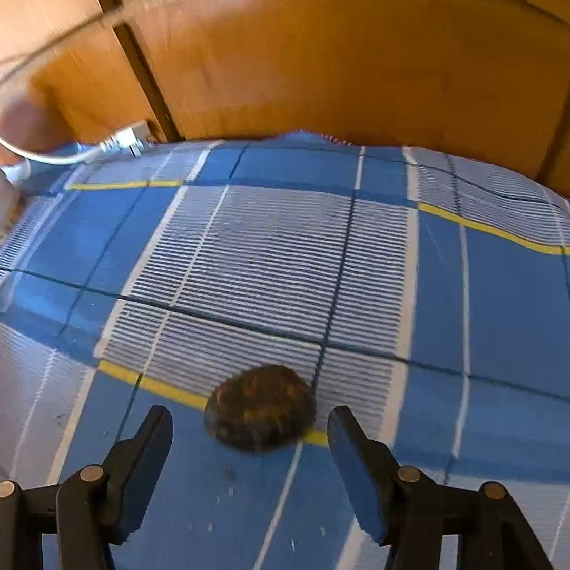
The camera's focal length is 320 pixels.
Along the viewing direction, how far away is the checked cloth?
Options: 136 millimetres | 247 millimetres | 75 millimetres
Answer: 136 millimetres
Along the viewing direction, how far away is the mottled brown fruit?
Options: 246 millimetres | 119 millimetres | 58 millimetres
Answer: 119 millimetres
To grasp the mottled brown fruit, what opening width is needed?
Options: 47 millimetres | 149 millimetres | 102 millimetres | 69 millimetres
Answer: 47 millimetres
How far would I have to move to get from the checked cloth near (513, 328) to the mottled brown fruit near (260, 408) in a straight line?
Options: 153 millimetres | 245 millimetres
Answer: 153 millimetres
